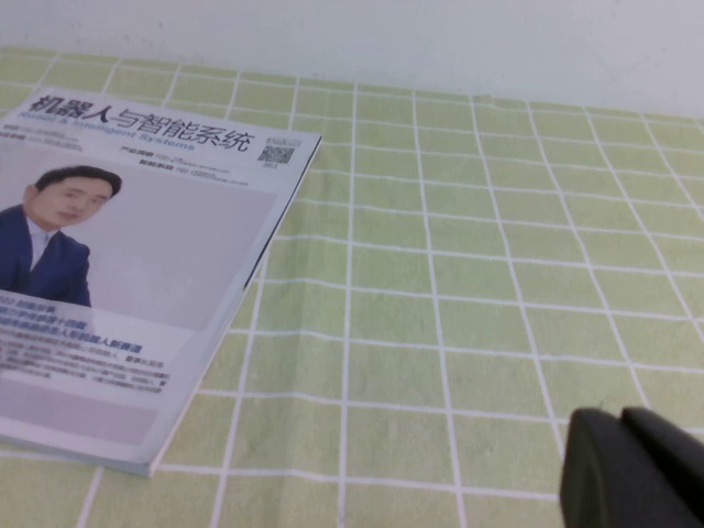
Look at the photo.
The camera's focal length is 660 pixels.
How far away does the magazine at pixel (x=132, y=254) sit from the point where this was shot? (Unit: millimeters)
It's 365 millimeters away.
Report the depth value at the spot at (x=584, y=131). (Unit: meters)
It's roughly 0.535 meters from the lens.
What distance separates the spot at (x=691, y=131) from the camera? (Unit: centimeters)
The spot at (x=691, y=131) sits about 55.2 centimeters away.
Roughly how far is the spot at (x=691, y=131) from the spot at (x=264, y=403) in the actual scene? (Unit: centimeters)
About 44.9 centimeters apart.
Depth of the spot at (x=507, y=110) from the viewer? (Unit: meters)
Maybe 0.550 meters.
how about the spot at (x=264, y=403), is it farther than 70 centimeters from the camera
No
